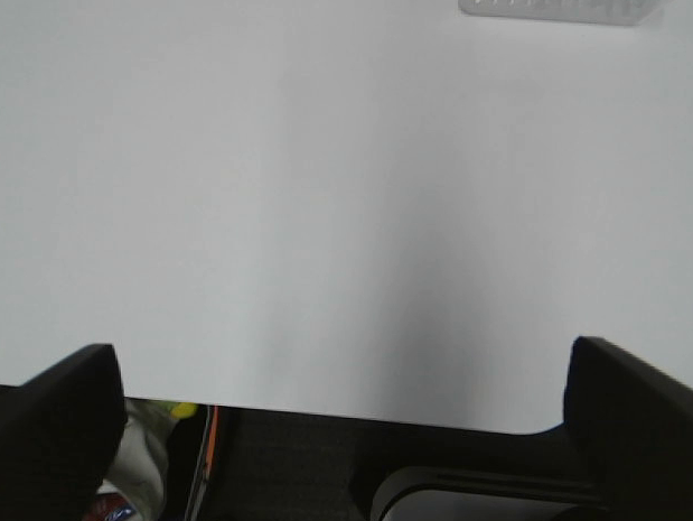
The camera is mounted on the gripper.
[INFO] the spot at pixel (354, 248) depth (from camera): 34 centimetres
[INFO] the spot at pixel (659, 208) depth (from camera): 34 centimetres
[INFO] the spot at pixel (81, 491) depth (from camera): 10 centimetres
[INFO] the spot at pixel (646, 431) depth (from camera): 10 centimetres
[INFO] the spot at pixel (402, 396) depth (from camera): 33 centimetres
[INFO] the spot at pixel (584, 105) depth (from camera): 35 centimetres
